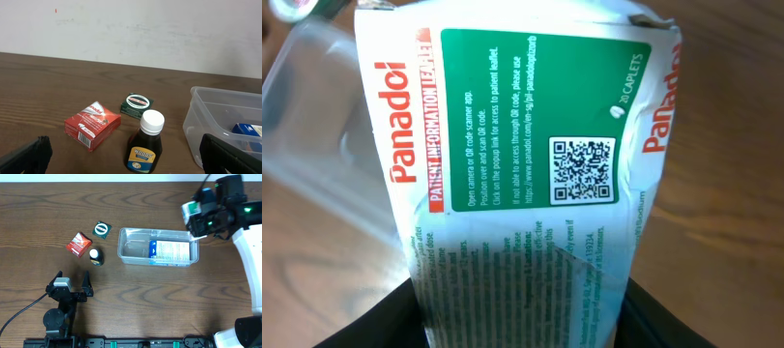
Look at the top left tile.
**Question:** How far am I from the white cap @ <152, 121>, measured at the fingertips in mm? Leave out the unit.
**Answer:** 114

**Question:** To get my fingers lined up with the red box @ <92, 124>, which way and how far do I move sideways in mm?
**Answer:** left: 53

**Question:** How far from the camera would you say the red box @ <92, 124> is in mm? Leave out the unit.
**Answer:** 285

